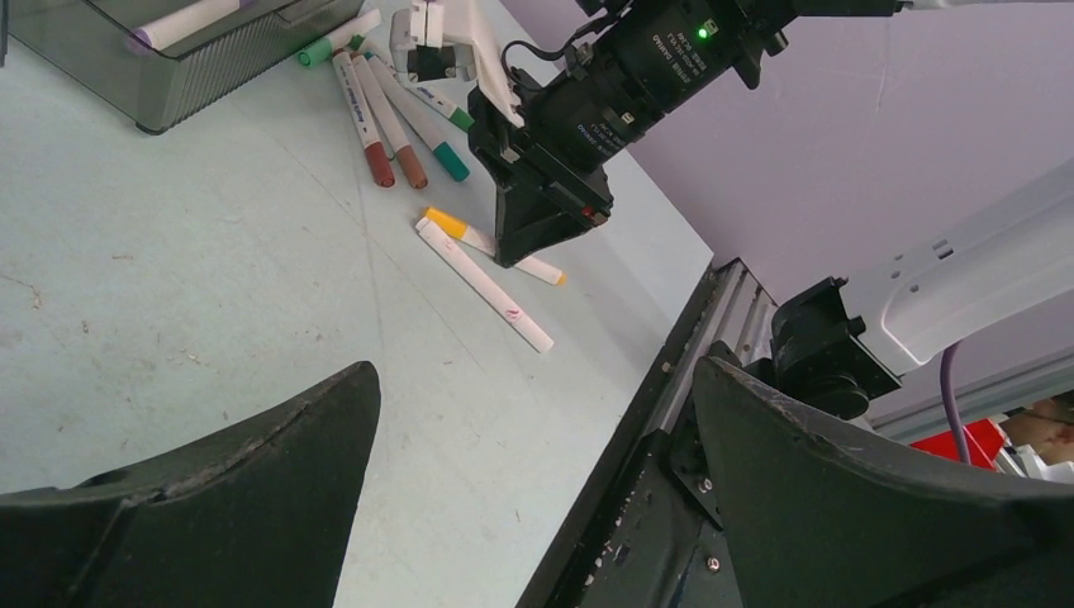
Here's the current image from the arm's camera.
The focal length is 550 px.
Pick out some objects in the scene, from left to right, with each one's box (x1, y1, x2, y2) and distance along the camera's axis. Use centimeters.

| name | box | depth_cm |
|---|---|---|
| black mesh tray | [9, 0, 365, 134] | 23.9 |
| green marker | [296, 9, 381, 67] | 42.0 |
| white marker | [332, 52, 395, 187] | 36.0 |
| red object | [365, 142, 395, 187] | 36.0 |
| brown marker | [396, 144, 428, 190] | 38.3 |
| white marker | [415, 218, 553, 353] | 36.5 |

